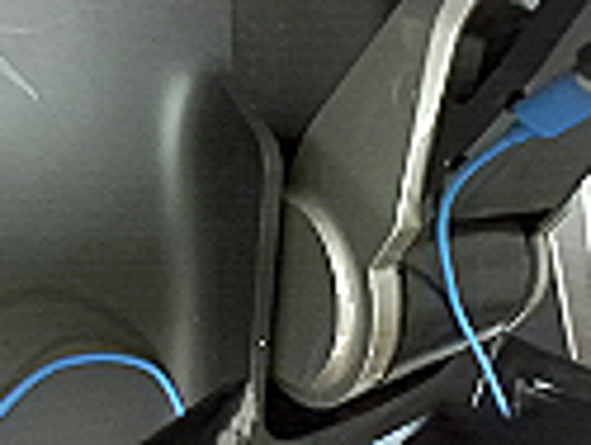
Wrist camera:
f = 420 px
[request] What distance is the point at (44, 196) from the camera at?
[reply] ~7.3 inches
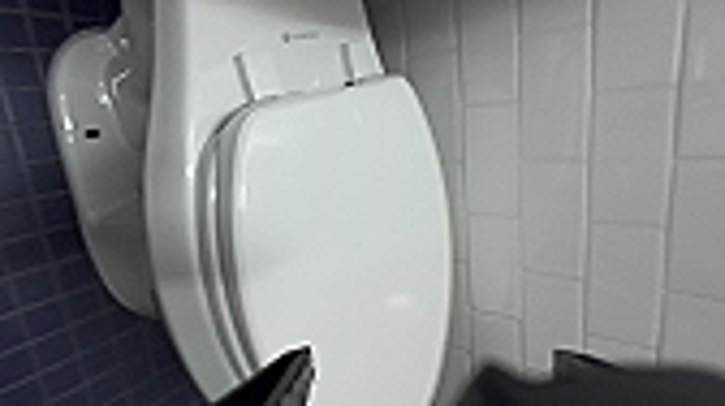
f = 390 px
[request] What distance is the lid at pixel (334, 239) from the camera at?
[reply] ~15.0 inches
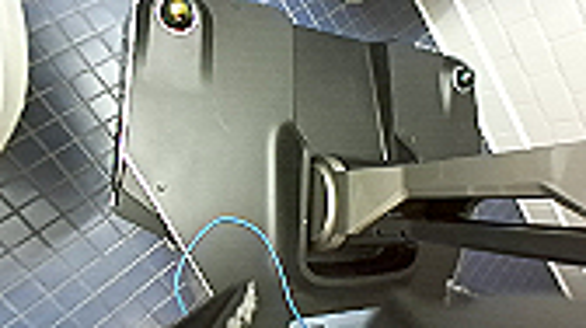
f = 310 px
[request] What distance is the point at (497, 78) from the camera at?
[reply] ~32.3 inches
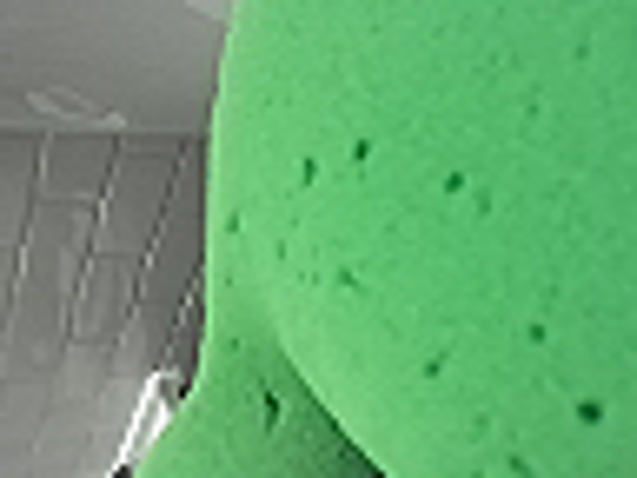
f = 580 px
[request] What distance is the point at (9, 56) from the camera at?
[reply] ~16.8 inches
